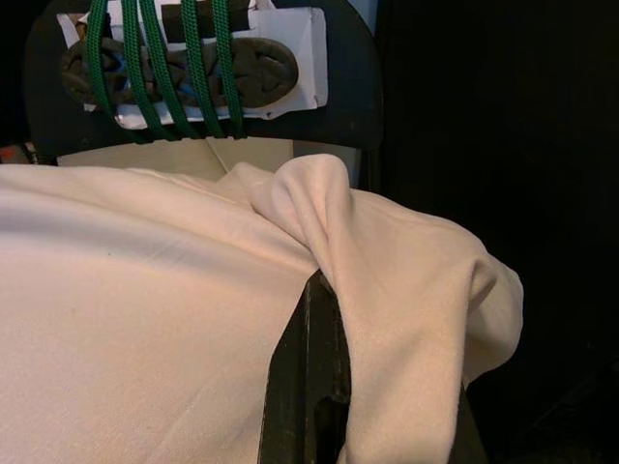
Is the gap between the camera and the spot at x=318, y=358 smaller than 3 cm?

no

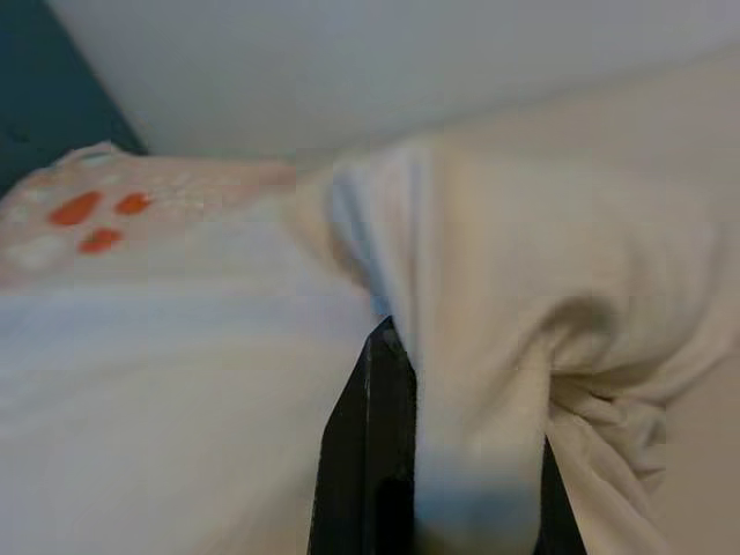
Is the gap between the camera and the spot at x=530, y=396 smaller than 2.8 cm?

no

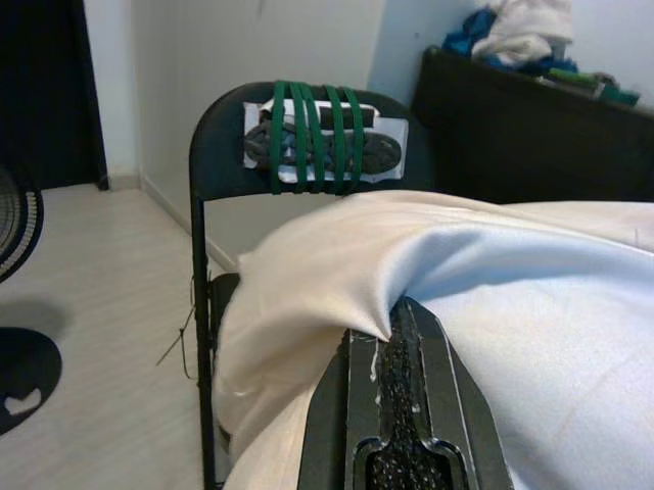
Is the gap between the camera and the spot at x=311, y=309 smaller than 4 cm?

no

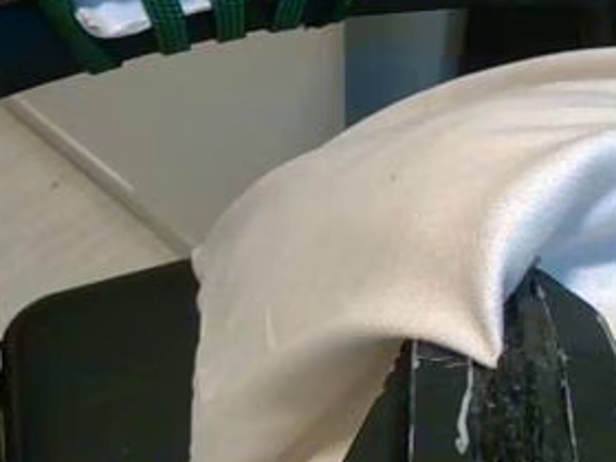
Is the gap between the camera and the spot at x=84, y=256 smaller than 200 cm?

yes

